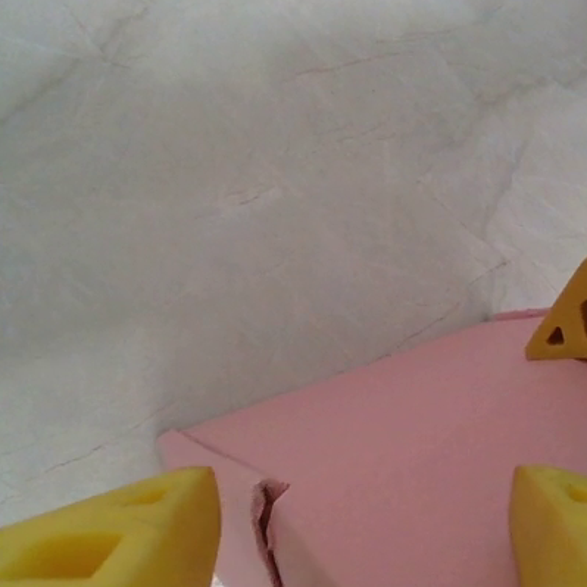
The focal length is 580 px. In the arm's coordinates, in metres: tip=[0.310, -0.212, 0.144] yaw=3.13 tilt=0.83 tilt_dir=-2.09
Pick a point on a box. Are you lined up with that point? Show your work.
Box: pixel (458, 425)
Spot straight below the gripper: (313, 487)
Offset right in the image: about 0.035 m
Offset up in the image: about 0.010 m
Image right, in the arm's axes = (cos(yaw), sin(yaw)) = (cos(3.13), sin(3.13)) = (-1.000, 0.012)
Image up, in the arm's axes = (-sin(yaw), cos(yaw)) = (-0.012, -1.000)
Move = offset right * image right + offset up * image up = 0.035 * (-1.000, 0.012) + 0.010 * (-0.012, -1.000) = (-0.035, -0.010) m
Goal = tip + move = (0.310, -0.212) + (-0.035, -0.010) = (0.275, -0.222) m
Distance to move = sqrt((-0.035)^2 + (-0.010)^2) = 0.036 m
Lined up (within 0.02 m)? 0.036 >= 0.02, so no
